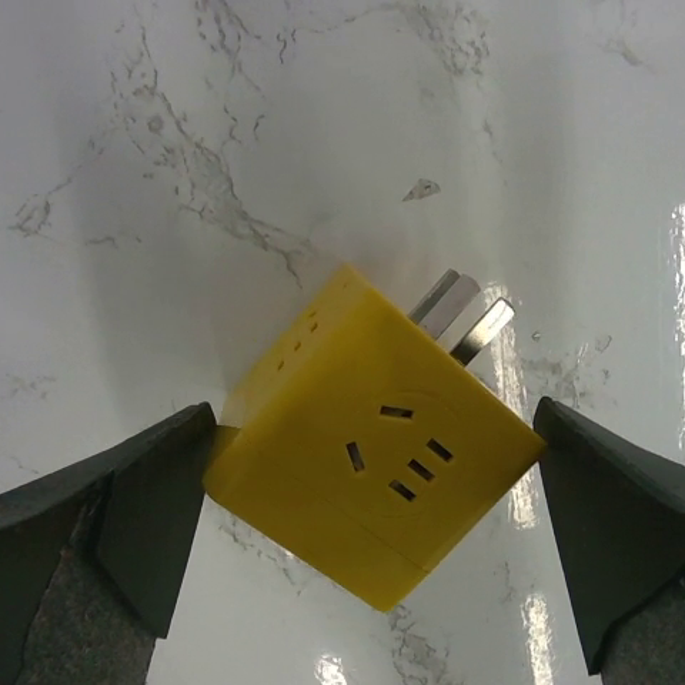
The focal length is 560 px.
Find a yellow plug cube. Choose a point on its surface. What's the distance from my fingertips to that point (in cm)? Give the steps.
Where the fingertips would meet: at (373, 414), depth: about 14.9 cm
Yellow plug cube: at (373, 450), depth: about 12.4 cm
Ahead = object depth - fingertip depth = 12.4 - 14.9 = -2.5 cm
Right of the fingertips: about 0.0 cm
Down from the fingertips: about 0.5 cm
Distance = sqrt(ahead^2 + right^2 + down^2) = sqrt((-2.5)^2 + 0.0^2 + 0.5^2) = 2.5 cm
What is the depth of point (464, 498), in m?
0.130
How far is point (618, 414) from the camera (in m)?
0.201
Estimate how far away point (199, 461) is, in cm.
13.5
